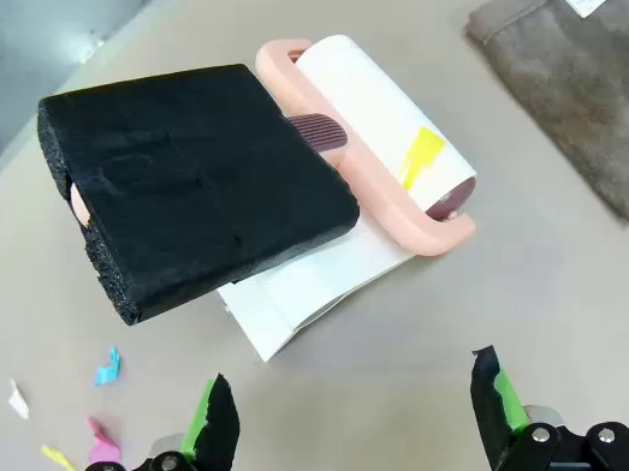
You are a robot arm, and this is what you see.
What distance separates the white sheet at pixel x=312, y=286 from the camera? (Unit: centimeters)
15.3 centimeters.

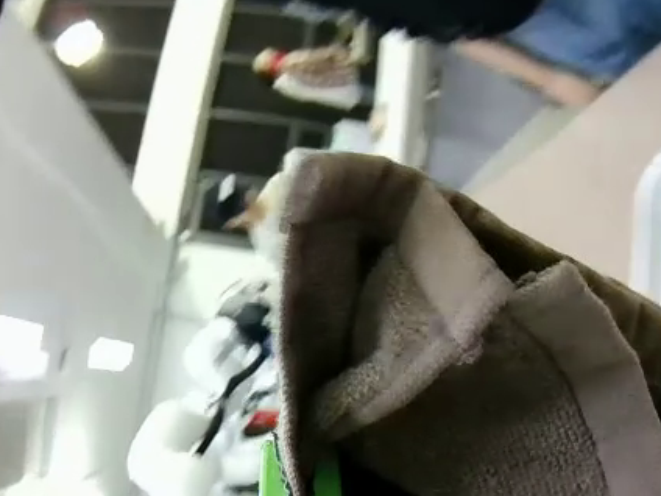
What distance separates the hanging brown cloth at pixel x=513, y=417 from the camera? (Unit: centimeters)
12.0 centimeters.

